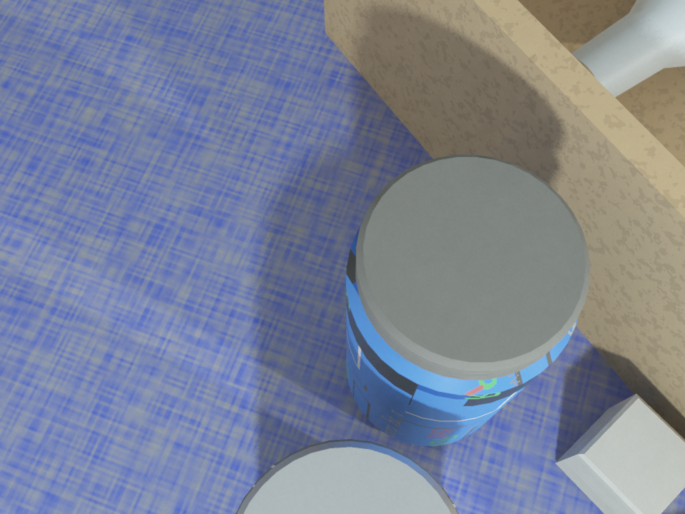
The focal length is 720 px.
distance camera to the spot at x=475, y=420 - 10.3 inches
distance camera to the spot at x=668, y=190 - 9.3 inches
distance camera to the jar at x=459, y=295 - 7.9 inches
